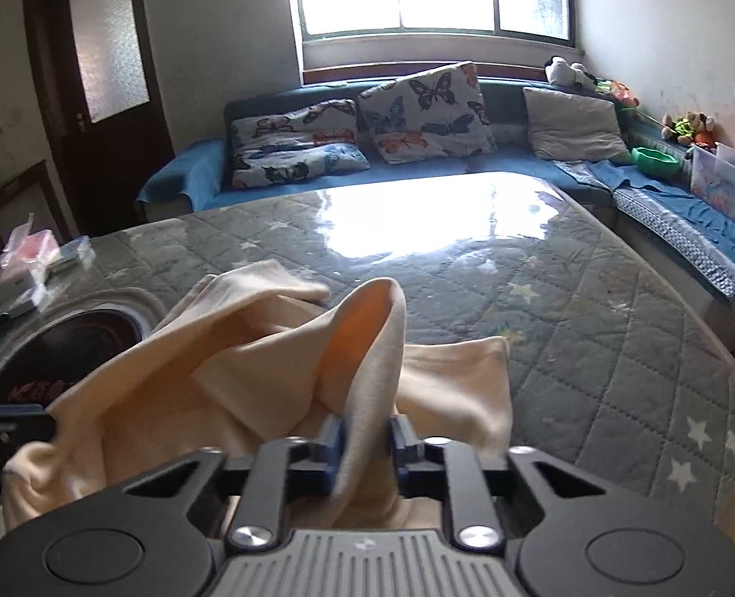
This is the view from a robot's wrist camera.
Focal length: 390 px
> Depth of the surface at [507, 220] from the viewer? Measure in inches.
16.3 inches
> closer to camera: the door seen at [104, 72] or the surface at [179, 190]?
The surface at [179, 190]
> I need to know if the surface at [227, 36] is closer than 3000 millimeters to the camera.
Yes
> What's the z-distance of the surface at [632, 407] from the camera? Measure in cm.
20.0 centimeters
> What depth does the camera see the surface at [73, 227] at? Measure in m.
2.088 meters
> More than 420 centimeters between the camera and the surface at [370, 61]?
No
